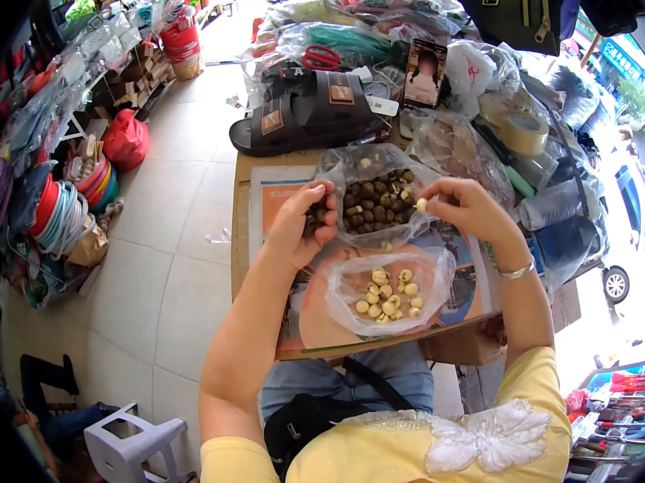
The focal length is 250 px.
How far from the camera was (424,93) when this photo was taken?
393mm

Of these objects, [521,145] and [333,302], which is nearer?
[333,302]

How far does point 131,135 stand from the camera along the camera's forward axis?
1131 mm

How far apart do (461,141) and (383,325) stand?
0.33 meters

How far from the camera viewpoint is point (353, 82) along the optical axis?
34.5cm

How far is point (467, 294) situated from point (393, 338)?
0.445 ft

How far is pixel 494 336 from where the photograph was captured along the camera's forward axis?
462 millimetres

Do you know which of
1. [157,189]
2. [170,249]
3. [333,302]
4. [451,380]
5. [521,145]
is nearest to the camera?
[333,302]

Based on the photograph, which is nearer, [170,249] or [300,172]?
[300,172]

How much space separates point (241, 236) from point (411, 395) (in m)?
0.47

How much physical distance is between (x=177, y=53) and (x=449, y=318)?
248.7 cm

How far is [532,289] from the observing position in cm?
23.6

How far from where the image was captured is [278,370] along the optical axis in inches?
19.78

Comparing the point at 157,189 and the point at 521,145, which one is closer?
the point at 521,145

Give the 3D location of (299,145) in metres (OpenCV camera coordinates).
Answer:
(-0.041, -0.160, 0.391)

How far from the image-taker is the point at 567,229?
339 millimetres

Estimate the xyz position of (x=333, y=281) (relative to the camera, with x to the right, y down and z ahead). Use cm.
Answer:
(1.3, 4.7, 28.7)

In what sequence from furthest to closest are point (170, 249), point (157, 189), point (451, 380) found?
point (157, 189), point (170, 249), point (451, 380)

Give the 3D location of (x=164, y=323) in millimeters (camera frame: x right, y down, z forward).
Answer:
(-773, 402, 978)

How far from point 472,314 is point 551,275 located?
224 millimetres

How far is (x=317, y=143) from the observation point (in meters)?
0.39

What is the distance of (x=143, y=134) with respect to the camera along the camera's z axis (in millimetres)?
1283

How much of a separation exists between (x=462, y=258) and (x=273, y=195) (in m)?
0.31
